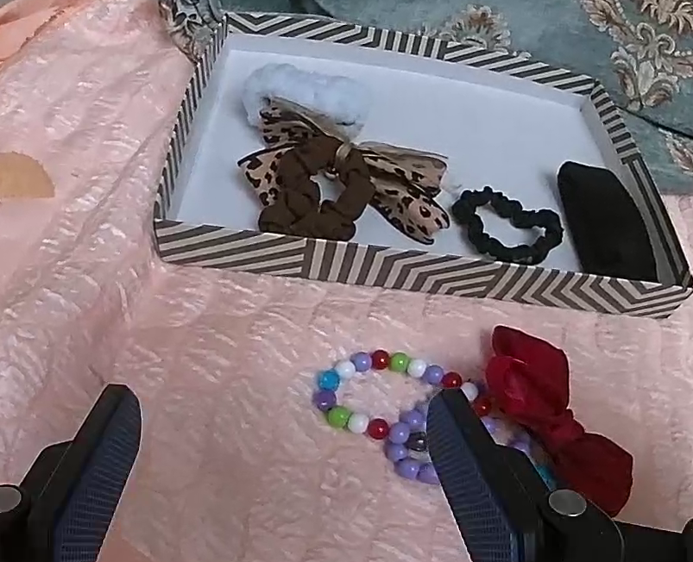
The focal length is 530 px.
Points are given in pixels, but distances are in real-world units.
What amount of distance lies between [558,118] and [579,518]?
0.423 metres

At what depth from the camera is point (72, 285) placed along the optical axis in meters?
0.224

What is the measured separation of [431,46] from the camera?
404 millimetres

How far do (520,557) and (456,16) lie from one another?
1.508ft

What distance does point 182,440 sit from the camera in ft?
0.689

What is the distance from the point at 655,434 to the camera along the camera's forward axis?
0.848 ft

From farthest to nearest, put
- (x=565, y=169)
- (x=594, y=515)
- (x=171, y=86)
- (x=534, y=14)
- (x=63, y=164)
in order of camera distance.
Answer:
1. (x=534, y=14)
2. (x=171, y=86)
3. (x=565, y=169)
4. (x=63, y=164)
5. (x=594, y=515)

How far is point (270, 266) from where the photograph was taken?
27.6 cm

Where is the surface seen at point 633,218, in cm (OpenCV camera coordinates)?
(19.2, -4.0, 31.7)

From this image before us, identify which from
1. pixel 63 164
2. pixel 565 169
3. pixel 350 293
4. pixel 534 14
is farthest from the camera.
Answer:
pixel 534 14

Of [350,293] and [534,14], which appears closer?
[350,293]

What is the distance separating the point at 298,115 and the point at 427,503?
23.0 centimetres

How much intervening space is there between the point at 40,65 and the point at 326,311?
12.11 inches

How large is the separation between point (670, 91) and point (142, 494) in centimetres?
53.7

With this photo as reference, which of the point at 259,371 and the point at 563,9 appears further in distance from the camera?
the point at 563,9

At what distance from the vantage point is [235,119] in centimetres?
35.4

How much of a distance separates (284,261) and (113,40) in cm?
28.9

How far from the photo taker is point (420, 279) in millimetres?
282

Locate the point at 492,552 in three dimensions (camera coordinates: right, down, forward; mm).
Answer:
(25, 45, 78)

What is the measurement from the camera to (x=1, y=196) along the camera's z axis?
11.15 inches

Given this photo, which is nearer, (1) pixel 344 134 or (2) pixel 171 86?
(1) pixel 344 134

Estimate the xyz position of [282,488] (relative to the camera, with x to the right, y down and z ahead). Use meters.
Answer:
(-0.025, 0.086, 0.208)

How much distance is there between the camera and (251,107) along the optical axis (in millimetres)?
330
